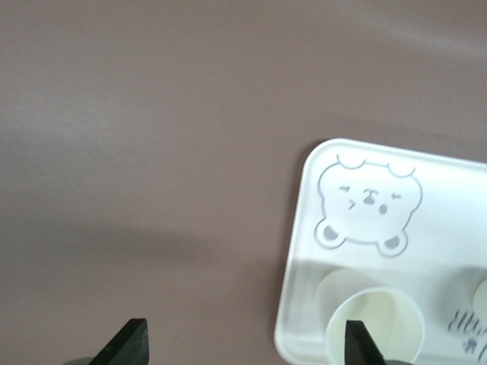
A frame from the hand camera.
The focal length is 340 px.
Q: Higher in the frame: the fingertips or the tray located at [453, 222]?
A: The tray located at [453, 222].
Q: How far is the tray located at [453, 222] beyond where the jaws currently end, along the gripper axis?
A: 17.0 centimetres.
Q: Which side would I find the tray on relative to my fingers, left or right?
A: Right.
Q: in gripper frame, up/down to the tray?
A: 3.6 centimetres up.
